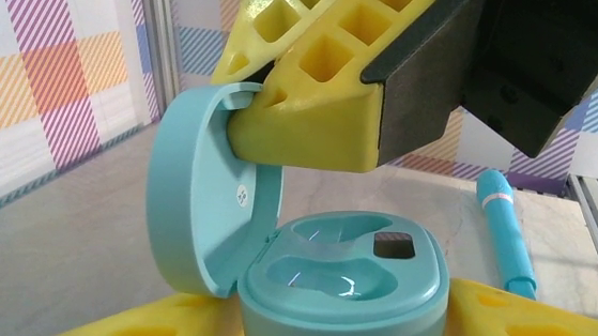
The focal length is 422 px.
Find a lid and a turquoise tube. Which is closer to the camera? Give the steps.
Lid: at (204, 187), depth: about 8.5 cm
Turquoise tube: at (503, 229), depth: about 47.6 cm
Compare the depths: 8.5 < 47.6
Closer to the camera: lid
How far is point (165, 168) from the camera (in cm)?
6.6
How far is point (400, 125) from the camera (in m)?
0.106
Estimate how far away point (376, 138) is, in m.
0.101
